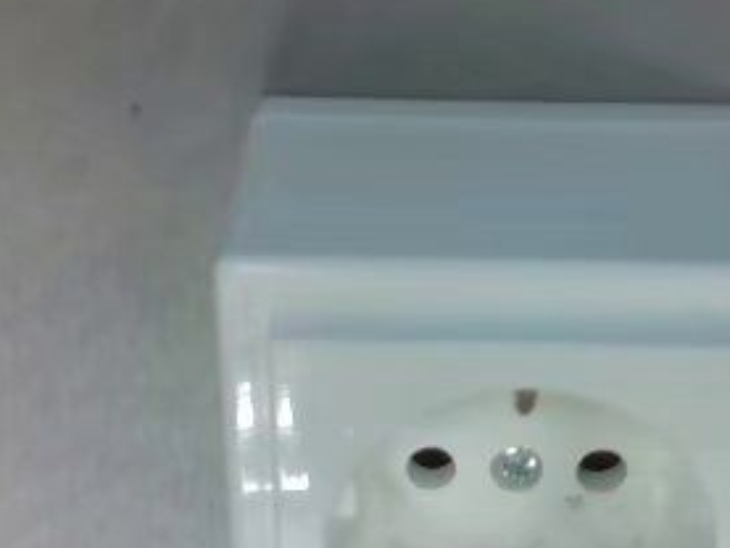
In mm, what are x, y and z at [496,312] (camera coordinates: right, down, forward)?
(13, 4, 152)

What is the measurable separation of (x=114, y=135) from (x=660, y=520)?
79mm

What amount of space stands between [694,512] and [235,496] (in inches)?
1.86

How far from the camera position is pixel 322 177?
0.560 feet

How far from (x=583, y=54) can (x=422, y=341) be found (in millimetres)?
53

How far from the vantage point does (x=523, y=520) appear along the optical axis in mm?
177

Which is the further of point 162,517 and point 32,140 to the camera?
point 162,517

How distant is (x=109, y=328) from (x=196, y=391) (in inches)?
0.54

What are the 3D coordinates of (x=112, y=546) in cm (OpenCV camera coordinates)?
(-3.5, 3.7, 22.1)

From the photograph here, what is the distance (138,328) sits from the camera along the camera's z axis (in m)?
0.206

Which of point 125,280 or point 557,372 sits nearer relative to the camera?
point 557,372

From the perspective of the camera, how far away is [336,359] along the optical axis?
152 millimetres

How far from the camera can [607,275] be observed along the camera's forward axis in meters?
0.152

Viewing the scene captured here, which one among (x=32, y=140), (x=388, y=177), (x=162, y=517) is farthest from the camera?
(x=162, y=517)

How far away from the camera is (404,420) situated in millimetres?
154

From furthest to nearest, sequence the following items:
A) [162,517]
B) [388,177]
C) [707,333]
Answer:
[162,517] > [388,177] > [707,333]

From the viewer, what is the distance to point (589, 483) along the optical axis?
175 mm

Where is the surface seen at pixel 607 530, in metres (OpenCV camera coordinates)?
(0.027, 0.029, 0.175)

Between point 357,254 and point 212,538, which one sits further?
point 212,538

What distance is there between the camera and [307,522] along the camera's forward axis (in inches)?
6.29

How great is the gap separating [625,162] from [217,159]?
5.1 cm

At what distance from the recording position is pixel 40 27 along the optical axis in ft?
0.624
